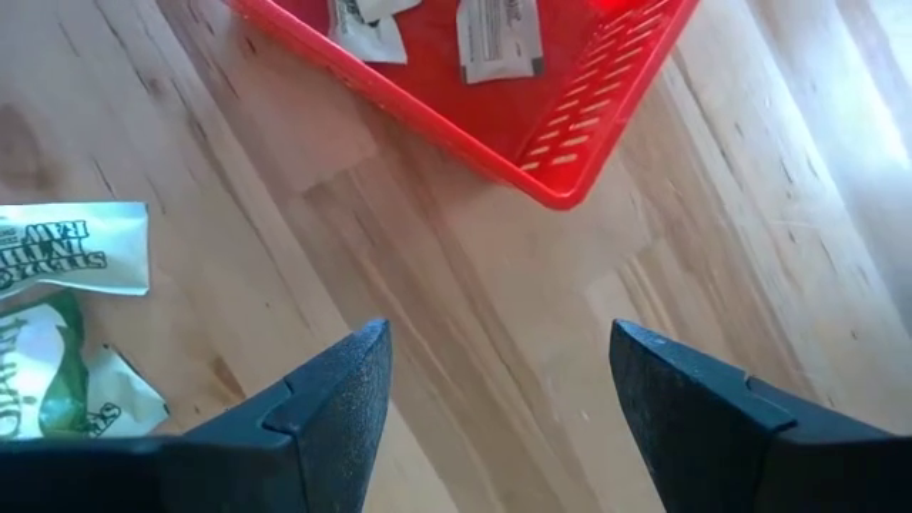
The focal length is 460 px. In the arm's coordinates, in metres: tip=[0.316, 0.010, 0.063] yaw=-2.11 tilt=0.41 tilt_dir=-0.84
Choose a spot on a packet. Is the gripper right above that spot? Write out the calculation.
Packet: at (74, 244)
Spot straight below the gripper: (465, 312)
Offset right in the image ≈ -0.135 m
Offset up in the image ≈ 0.024 m
Image right, in the arm's axes = (cos(yaw), sin(yaw)) = (cos(-2.11), sin(-2.11)) = (-0.513, -0.858)
Image up, in the arm's axes = (-sin(yaw), cos(yaw)) = (0.858, -0.513)
Move = offset right × image right + offset up × image up = -0.135 × (-0.513, -0.858) + 0.024 × (0.858, -0.513) = (0.090, 0.104) m
New position = tip + move = (0.316, 0.010) + (0.090, 0.104) = (0.406, 0.114) m
Length of the move = √(0.090² + 0.104²) = 0.138 m
Lined up (within 0.02 m)? 0.138 ≥ 0.02, so no
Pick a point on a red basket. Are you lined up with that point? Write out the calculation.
Red basket: at (533, 128)
Spot straight below the gripper: (465, 312)
Offset right in the image ≈ 0.027 m
Offset up in the image ≈ 0.074 m
Image right, in the arm's axes = (cos(yaw), sin(yaw)) = (cos(-2.11), sin(-2.11)) = (-0.513, -0.858)
Image up, in the arm's axes = (-sin(yaw), cos(yaw)) = (0.858, -0.513)
Move = offset right × image right + offset up × image up = 0.027 × (-0.513, -0.858) + 0.074 × (0.858, -0.513) = (0.050, -0.061) m
New position = tip + move = (0.316, 0.010) + (0.050, -0.061) = (0.366, -0.051) m
Length of the move = √(0.050² + (-0.061)²) = 0.079 m
Lined up (within 0.02 m)? 0.079 ≥ 0.02, so no
